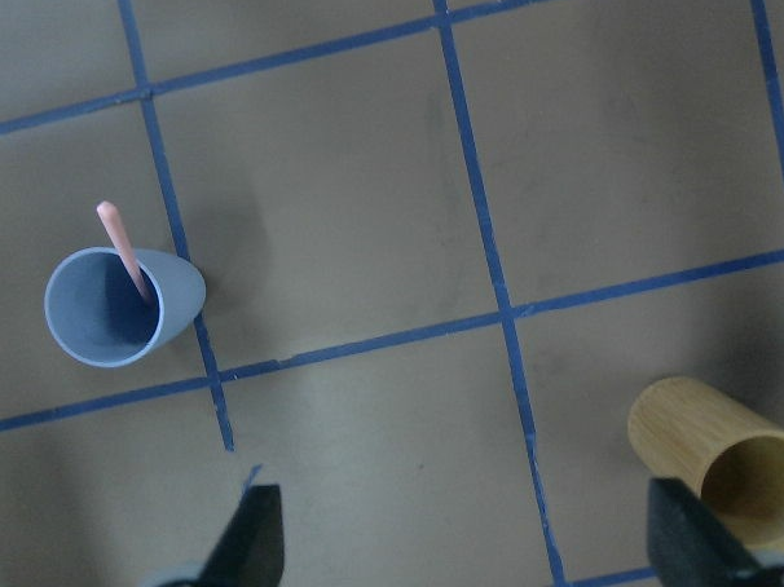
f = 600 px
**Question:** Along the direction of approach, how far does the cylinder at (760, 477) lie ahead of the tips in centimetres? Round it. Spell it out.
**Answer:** Twenty-three centimetres

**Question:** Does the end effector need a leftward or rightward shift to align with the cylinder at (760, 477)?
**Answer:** Right

